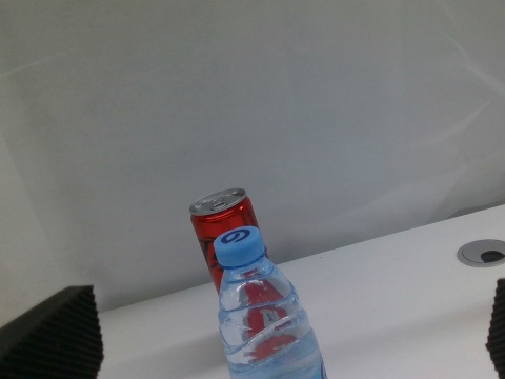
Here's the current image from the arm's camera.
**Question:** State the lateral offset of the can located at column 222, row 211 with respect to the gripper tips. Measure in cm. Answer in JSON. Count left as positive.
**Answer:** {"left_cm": 5.5}

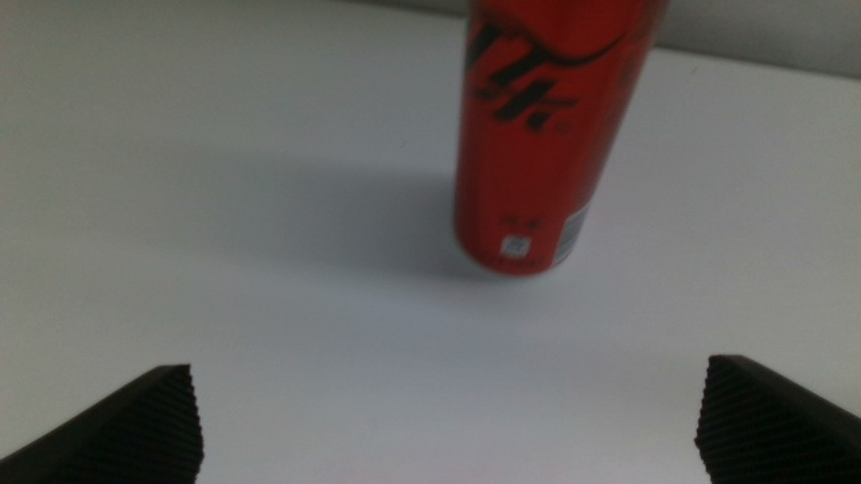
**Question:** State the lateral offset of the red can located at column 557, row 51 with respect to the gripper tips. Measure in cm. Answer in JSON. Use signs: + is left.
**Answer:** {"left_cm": -2.7}

